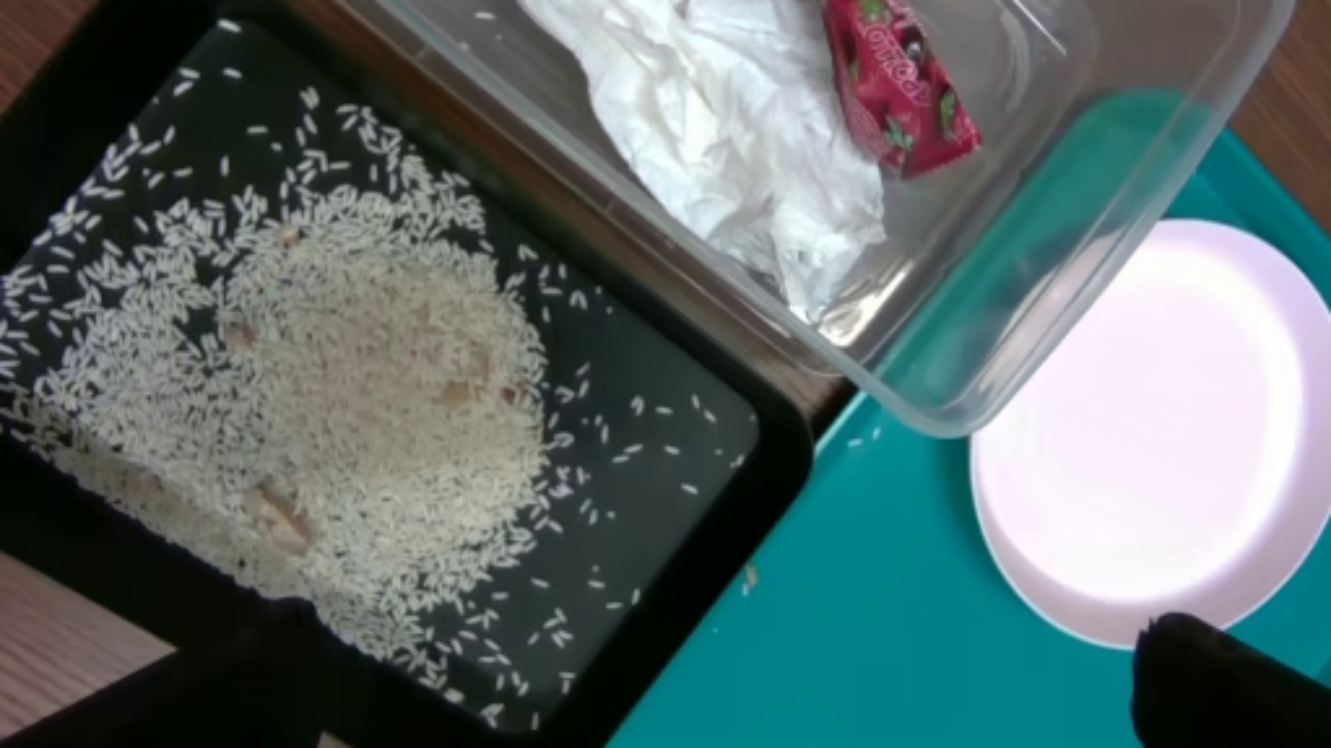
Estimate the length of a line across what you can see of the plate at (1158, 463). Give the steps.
Physical span ≈ 18.6 cm
Edges: (1040, 612), (1316, 294)
Span in the image = √((1316 − 1040)² + (612 − 294)²) = 421 px
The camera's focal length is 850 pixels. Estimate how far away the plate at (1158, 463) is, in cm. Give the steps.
Depth = focal length × physical span / span in the image = 850 × 18.6 / 421 = 37.6 cm
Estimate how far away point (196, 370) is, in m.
0.297
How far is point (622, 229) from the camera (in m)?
0.322
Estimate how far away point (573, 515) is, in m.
0.331
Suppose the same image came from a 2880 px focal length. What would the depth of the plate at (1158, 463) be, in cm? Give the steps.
Depth = focal length × physical span / span in the image = 2880 × 18.6 / 421 = 127.2 cm
